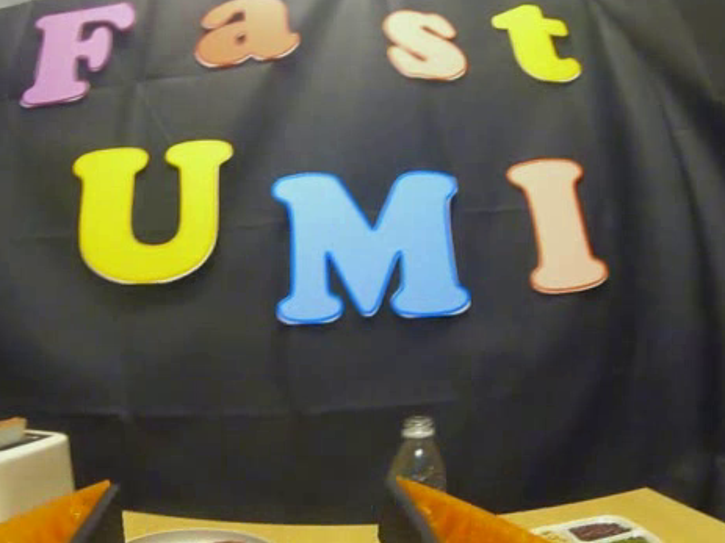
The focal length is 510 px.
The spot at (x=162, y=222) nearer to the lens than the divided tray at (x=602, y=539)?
No.
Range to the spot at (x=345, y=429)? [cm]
80.8
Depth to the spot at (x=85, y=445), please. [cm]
74.2
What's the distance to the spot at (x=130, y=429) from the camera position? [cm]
76.4
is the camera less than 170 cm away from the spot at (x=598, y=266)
Yes.
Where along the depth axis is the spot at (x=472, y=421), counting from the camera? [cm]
83.2
